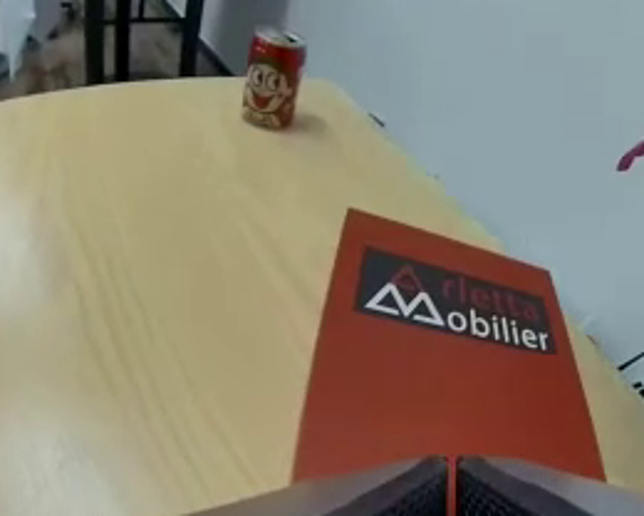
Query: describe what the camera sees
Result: A light wood table with a red drink can near its far edge and a flat orange-red item with a Mobilier logo in front of the gripper, with dark furniture legs in the background.
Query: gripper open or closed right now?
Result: Looks closed, or nearly so.
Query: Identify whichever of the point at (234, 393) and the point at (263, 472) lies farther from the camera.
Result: The point at (234, 393)
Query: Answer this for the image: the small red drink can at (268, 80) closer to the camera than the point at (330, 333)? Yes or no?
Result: No
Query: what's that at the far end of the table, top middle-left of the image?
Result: It's a red drink can with a cartoon smiley face on it.
